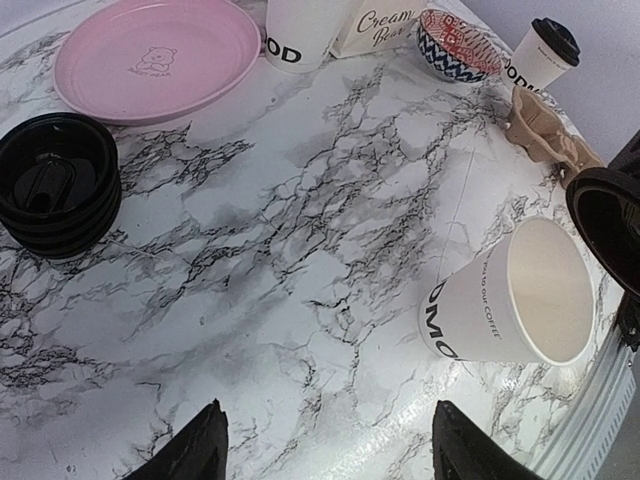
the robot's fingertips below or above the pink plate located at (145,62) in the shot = below
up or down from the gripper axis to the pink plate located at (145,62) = up
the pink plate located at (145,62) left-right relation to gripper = left
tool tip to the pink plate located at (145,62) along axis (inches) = 9.5
